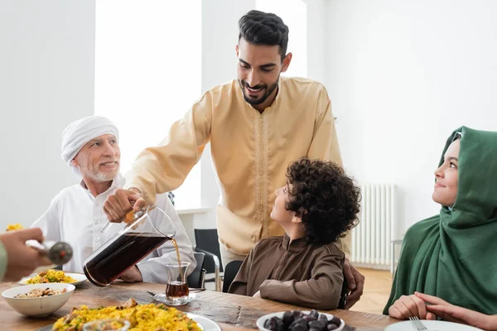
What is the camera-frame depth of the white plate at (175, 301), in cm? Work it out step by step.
Opposite edges: (153, 298), (196, 297)
Physical span across the line of sight ≈ 12.8 cm
Span in the image = √((196 − 153)² + (298 − 297)²) = 43 px
Focal length ≈ 520 px
Depth = focal length × physical span / span in the image = 520 × 12.8 / 43 = 154.8 cm
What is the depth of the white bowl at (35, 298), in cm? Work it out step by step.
Opposite edges: (1, 296), (74, 291)
Physical span across the line of sight ≈ 19.5 cm
Span in the image = √((74 − 1)² + (296 − 291)²) = 73 px
Depth = focal length × physical span / span in the image = 520 × 19.5 / 73 = 138.9 cm
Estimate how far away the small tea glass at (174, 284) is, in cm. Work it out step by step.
Opposite edges: (172, 263), (172, 305)
Physical span across the line of sight ≈ 12.5 cm
Span in the image = 305 − 263 = 42 px
Depth = focal length × physical span / span in the image = 520 × 12.5 / 42 = 154.8 cm
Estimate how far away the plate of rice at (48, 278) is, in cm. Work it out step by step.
Opposite edges: (22, 279), (86, 280)
Physical span across the line of sight ≈ 22.2 cm
Span in the image = √((86 − 22)² + (280 − 279)²) = 64 px
Depth = focal length × physical span / span in the image = 520 × 22.2 / 64 = 180.4 cm
